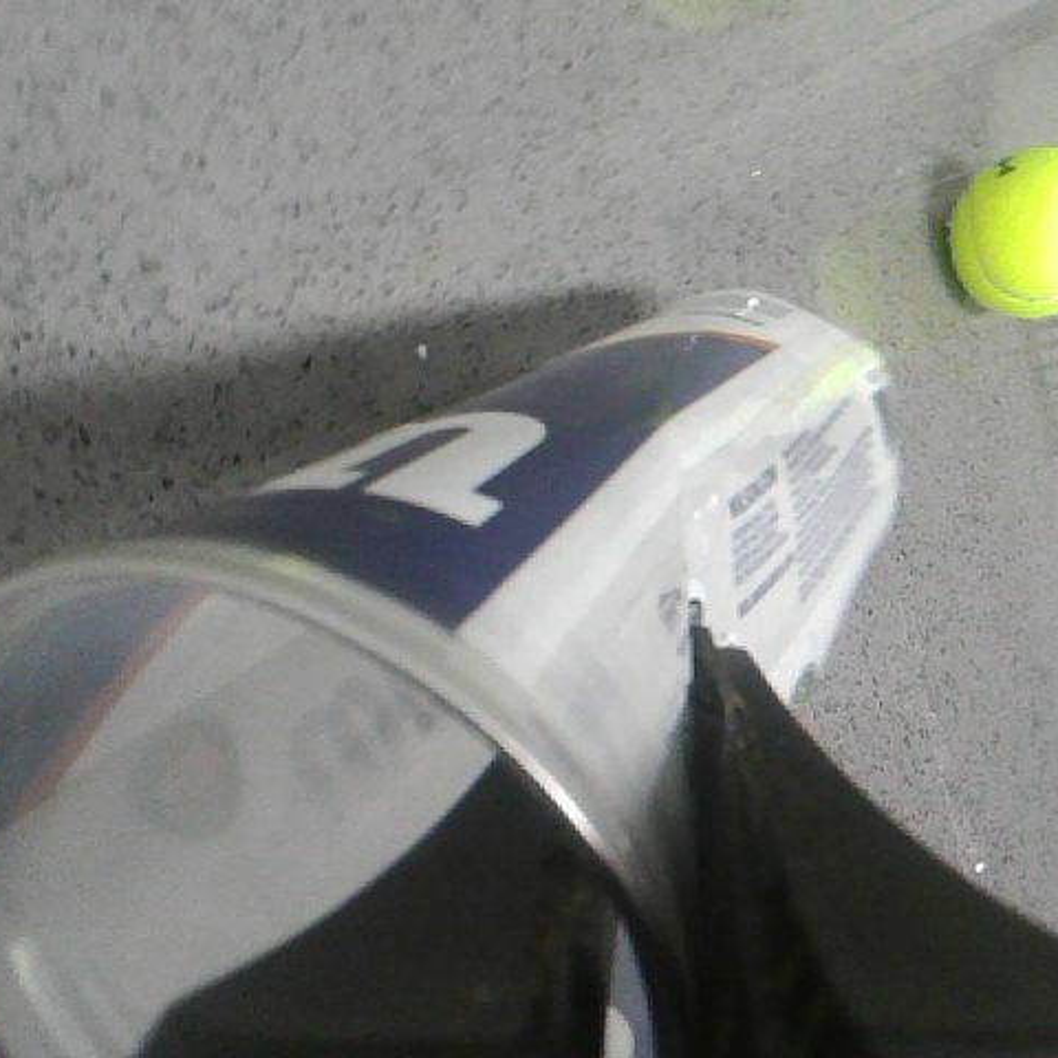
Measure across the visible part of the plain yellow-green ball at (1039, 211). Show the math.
True span: about 6.5 cm
Edges: (1039, 146), (1039, 316)
Apparent span = 316 - 146 = 170 px
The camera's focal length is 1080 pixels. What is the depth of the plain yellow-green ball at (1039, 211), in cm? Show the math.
Depth = focal length * true span / apparent span = 1080 * 6.5 / 170 = 41.3 cm
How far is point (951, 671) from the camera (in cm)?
37.2
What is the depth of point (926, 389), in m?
0.395
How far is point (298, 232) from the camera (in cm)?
21.5
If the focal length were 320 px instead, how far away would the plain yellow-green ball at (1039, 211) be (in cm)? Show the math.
Depth = focal length * true span / apparent span = 320 * 6.5 / 170 = 12.2 cm
